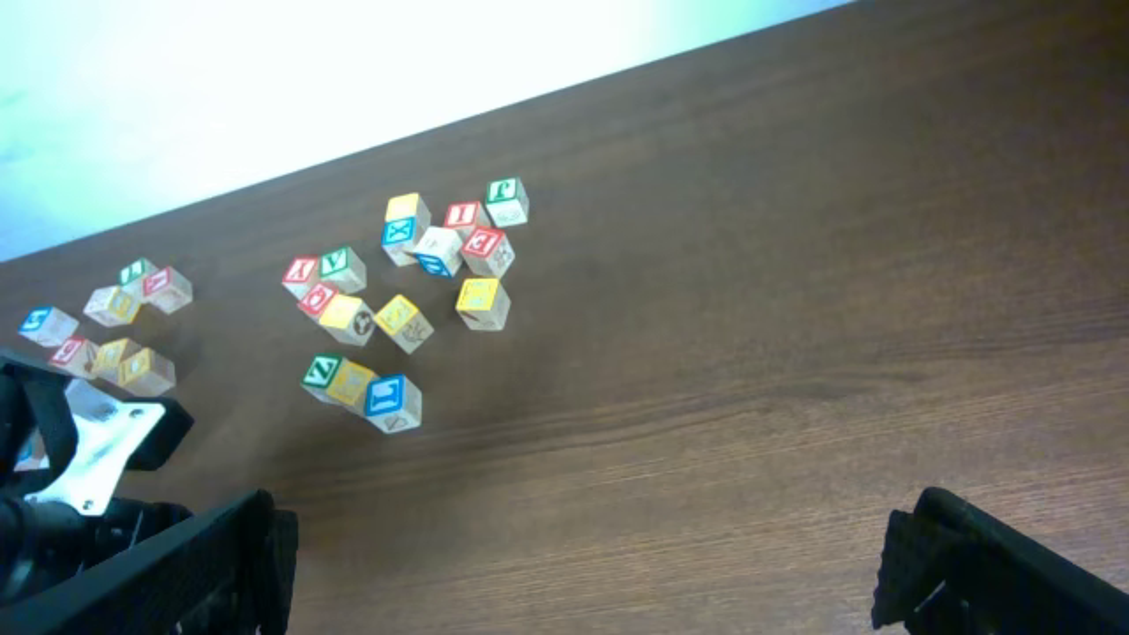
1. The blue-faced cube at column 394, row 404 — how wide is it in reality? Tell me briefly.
To fit around the blue-faced cube at column 394, row 404, the fingers should spread 3.8cm.
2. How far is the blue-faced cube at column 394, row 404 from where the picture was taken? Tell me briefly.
The blue-faced cube at column 394, row 404 appears at a camera distance of 41.5cm.
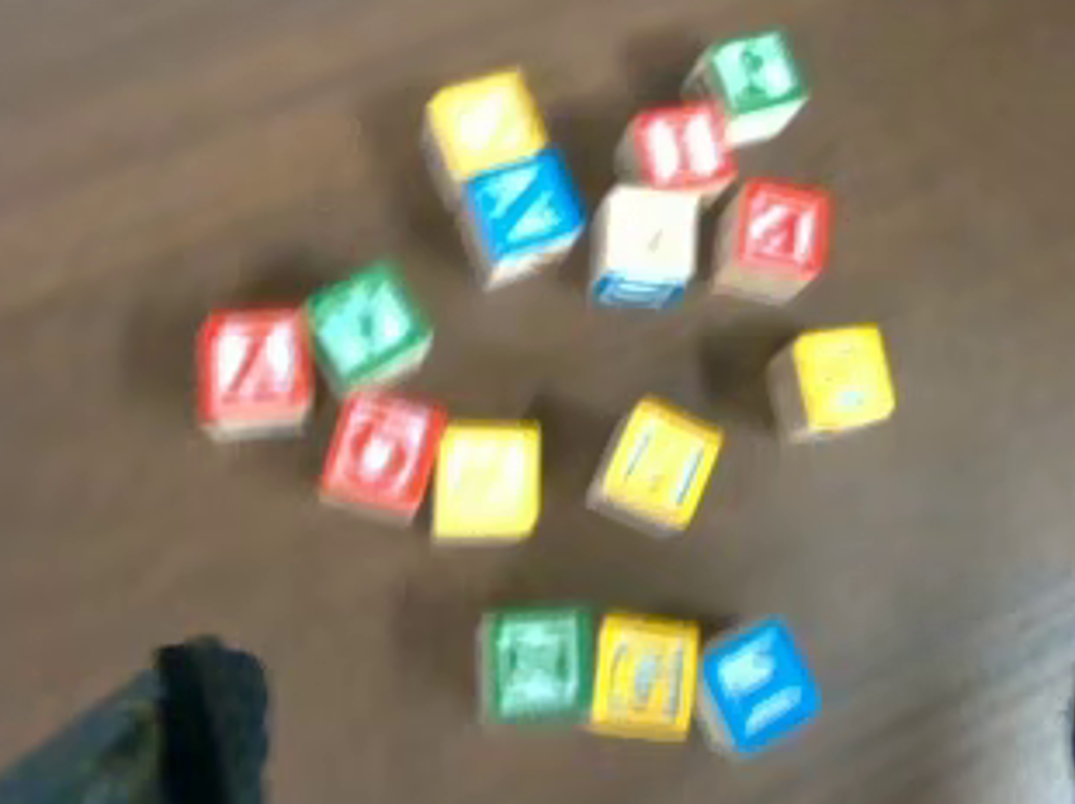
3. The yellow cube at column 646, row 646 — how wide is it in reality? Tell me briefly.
To fit around the yellow cube at column 646, row 646, the fingers should spread 3.0cm.
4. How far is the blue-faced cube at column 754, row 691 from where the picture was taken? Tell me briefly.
The blue-faced cube at column 754, row 691 appears at a camera distance of 34.6cm.
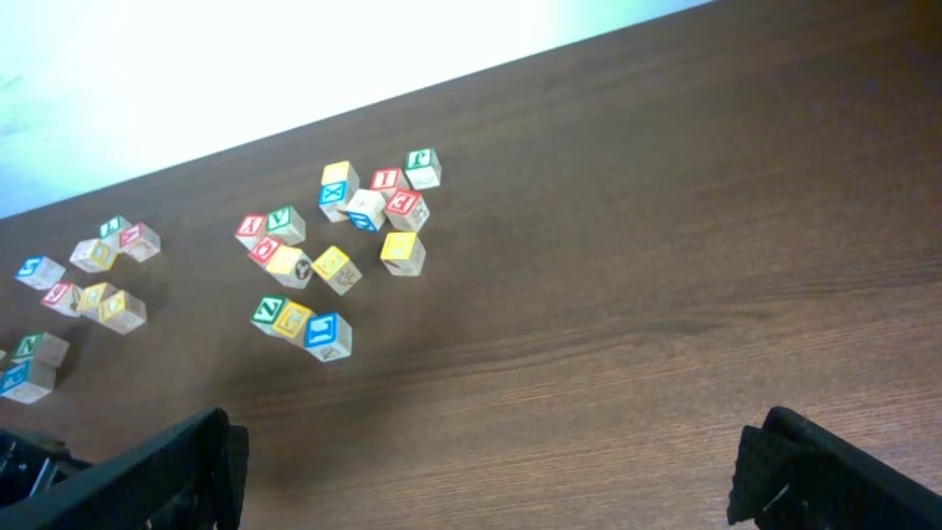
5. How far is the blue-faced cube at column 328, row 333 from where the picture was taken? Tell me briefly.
The blue-faced cube at column 328, row 333 appears at a camera distance of 41.7cm.
